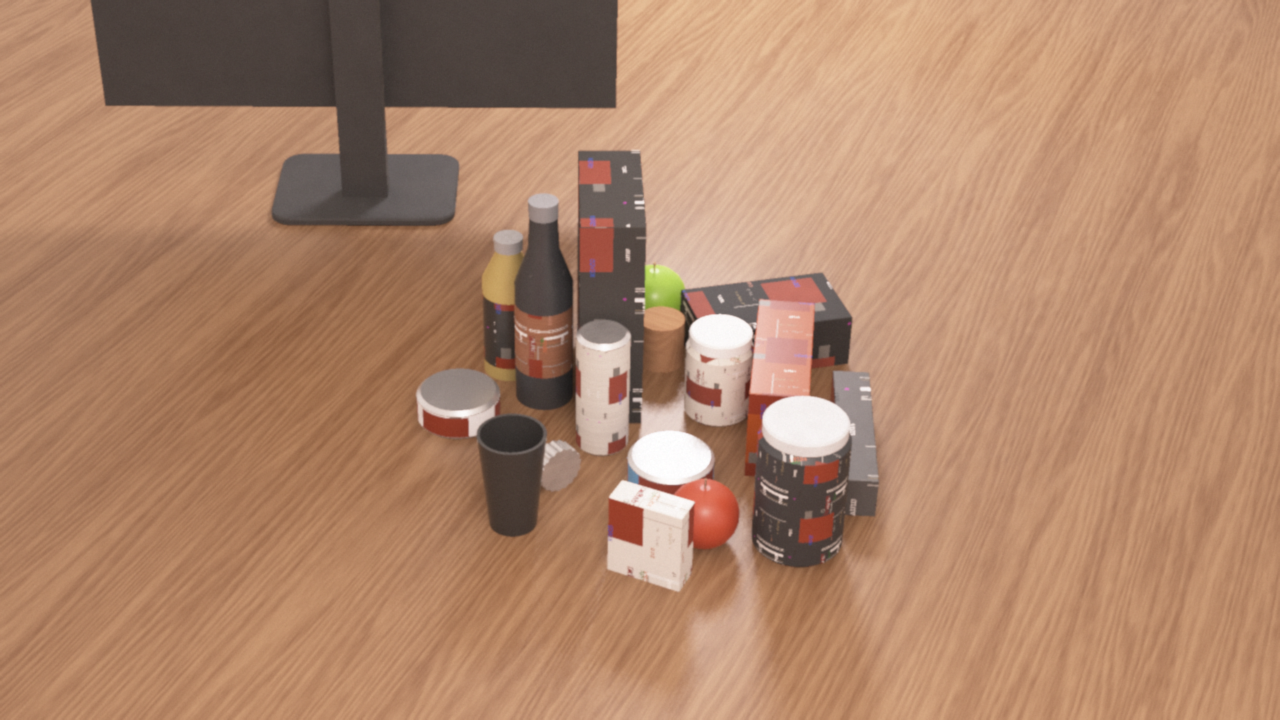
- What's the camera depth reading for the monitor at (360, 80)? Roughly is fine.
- 231 centimeters
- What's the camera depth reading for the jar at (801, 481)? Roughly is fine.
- 178 centimeters
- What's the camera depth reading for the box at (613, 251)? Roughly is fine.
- 191 centimeters
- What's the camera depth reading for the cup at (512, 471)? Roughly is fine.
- 182 centimeters
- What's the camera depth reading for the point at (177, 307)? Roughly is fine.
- 220 centimeters
